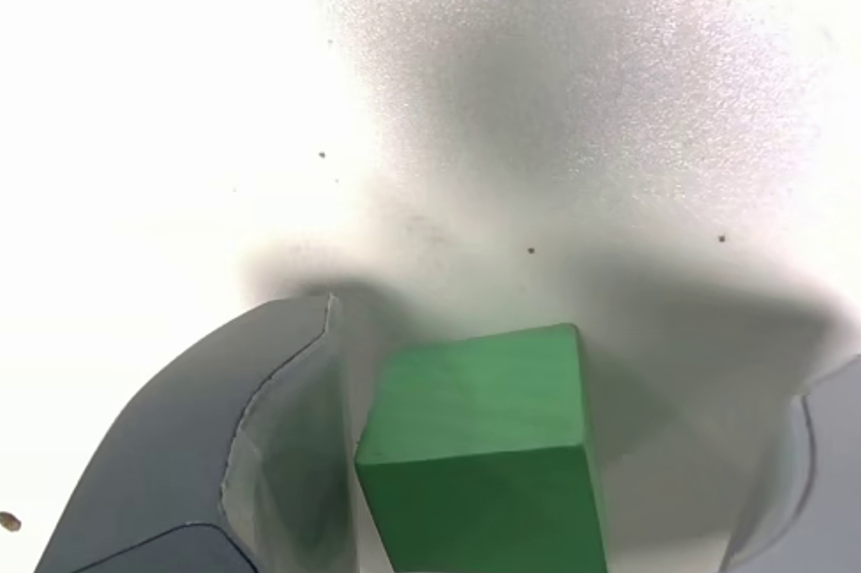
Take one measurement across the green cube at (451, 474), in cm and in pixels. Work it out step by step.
Physical size ≈ 3.9 cm
Edges: (362, 486), (592, 457)
Size in pixels = sqrt((592 - 362)^2 + (486 - 457)^2) = 232 px
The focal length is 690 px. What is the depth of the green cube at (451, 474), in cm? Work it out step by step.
Depth = focal length * physical size / size in pixels = 690 * 3.9 / 232 = 11.6 cm
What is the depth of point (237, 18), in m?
0.123
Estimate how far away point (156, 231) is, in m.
0.151
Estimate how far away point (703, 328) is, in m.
0.134
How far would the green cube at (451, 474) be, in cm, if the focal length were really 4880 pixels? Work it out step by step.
Depth = focal length * physical size / size in pixels = 4880 * 3.9 / 232 = 82.0 cm
